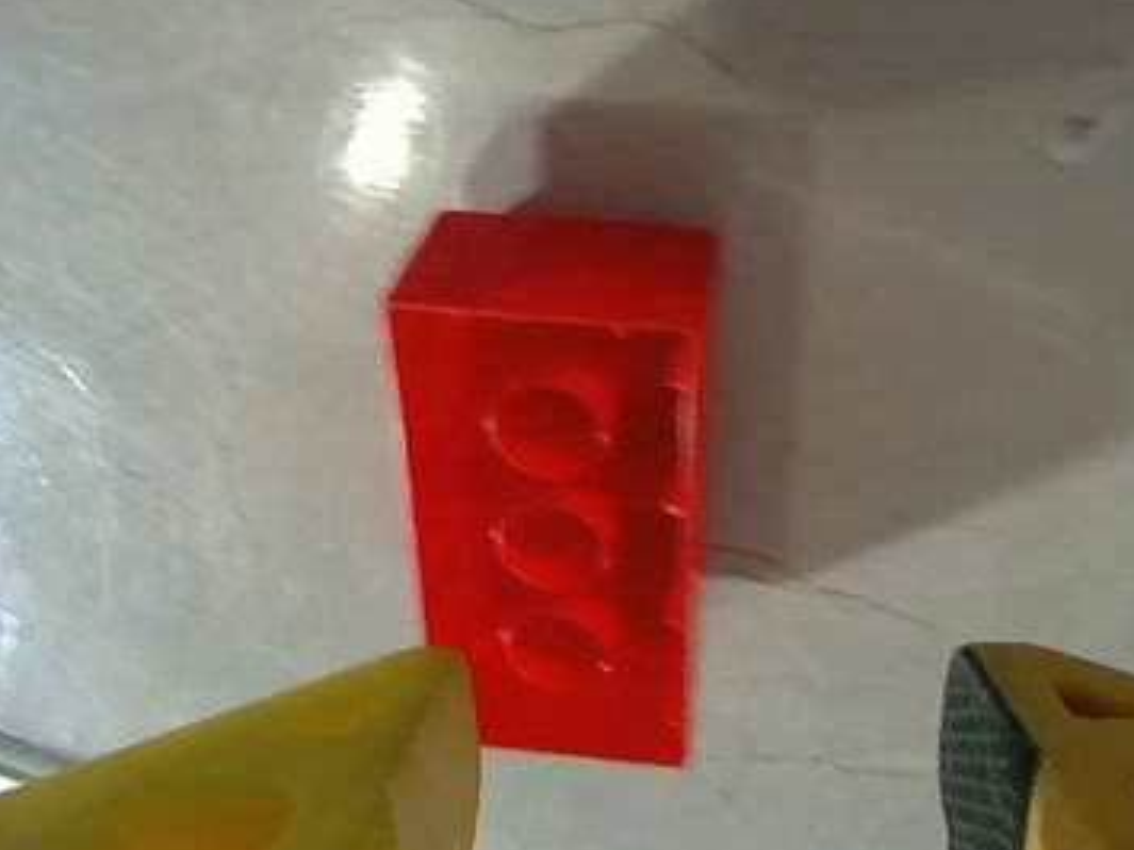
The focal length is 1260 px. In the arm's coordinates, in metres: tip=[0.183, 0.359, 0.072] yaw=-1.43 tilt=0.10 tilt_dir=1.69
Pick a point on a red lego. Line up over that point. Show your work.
Red lego: at (547, 330)
Going straight down, the gripper lands at: (755, 318)
Offset right in the image ≈ -0.020 m
Offset up in the image ≈ 0.011 m
Image right, in the arm's axes = (cos(yaw), sin(yaw)) = (cos(-1.43), sin(-1.43)) = (0.140, -0.990)
Image up, in the arm's axes = (-sin(yaw), cos(yaw)) = (0.990, 0.140)
Move = offset right × image right + offset up × image up = -0.020 × (0.140, -0.990) + 0.011 × (0.990, 0.140) = (0.008, 0.021) m
New position = tip + move = (0.183, 0.359) + (0.008, 0.021) = (0.191, 0.380) m
Length of the move = √(0.008² + 0.021²) = 0.022 m
Already lined up (within 0.02 m)? 0.022 ≥ 0.02, so no
